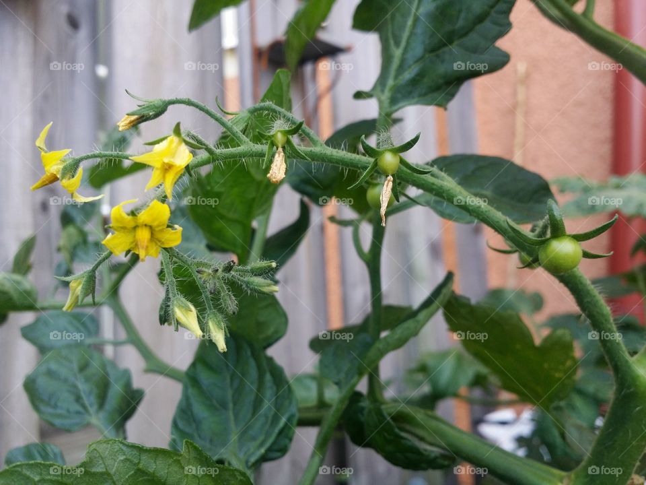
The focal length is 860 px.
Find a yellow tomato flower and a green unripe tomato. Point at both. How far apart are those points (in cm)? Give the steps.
Yellow tomato flower: at (142, 230), depth ~ 18.2 cm
Green unripe tomato: at (560, 254), depth ~ 18.9 cm
Offset across the image ~ 9.1 cm
Depth offset = 18.9 - 18.2 = 0.7 cm
Straight-line distance = sqrt(offset across the image**2 + depth offset**2) = sqrt(9.1**2 + 0.7**2) = 9.1 cm
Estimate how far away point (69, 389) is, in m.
0.29
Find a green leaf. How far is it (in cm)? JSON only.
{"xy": [235, 405], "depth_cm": 25.6}
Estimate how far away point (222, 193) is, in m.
0.26
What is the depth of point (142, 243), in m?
0.18
